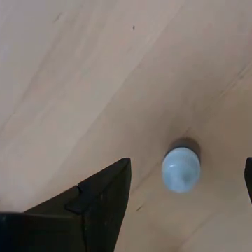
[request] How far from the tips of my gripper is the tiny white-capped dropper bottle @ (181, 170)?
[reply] 0.3 cm.
